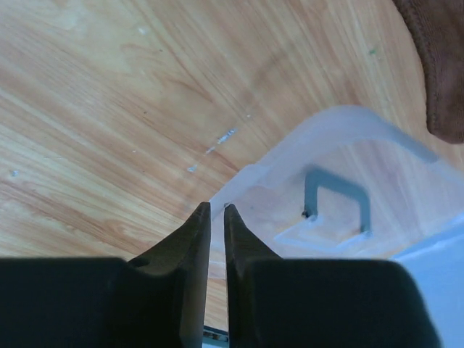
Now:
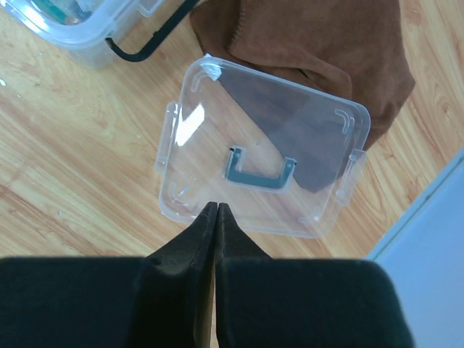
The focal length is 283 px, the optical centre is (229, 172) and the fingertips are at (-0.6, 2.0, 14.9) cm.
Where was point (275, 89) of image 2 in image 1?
out of view
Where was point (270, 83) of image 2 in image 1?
out of view
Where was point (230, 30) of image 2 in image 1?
out of view
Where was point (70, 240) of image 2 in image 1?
[45, 209]
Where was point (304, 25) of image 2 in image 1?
out of view
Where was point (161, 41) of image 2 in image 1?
out of view
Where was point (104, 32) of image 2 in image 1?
out of view
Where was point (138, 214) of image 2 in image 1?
[151, 172]
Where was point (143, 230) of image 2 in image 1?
[160, 193]
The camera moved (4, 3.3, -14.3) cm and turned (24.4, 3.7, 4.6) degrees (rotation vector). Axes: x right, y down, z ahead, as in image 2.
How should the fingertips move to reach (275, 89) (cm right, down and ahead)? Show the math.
Same point in image 1: out of view, so can't triangulate
Depth ≈ 31.9 cm
Right of the camera = (x − centre x) × depth / focal length = (275 − 229) × 31.9 / 283 = 5.2 cm
Down from the camera = (y − centre y) × depth / focal length = (89 − 172) × 31.9 / 283 = -9.4 cm
Offset = (right, down, depth) − fingertips = (5.2, -9.4, 31.9) − (-0.6, 2.0, 14.9) = (5.8, -11.4, 17.0) cm
Between the fingers? no
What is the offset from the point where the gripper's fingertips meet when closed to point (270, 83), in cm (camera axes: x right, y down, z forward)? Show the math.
Same point in image 1: out of view, so can't triangulate
Depth ≈ 31.4 cm
Right of the camera = (x − centre x) × depth / focal length = (270 − 229) × 31.4 / 283 = 4.5 cm
Down from the camera = (y − centre y) × depth / focal length = (83 − 172) × 31.4 / 283 = -9.9 cm
Offset = (right, down, depth) − fingertips = (4.5, -9.9, 31.4) − (-0.6, 2.0, 14.9) = (5.1, -11.9, 16.5) cm
Between the fingers? no
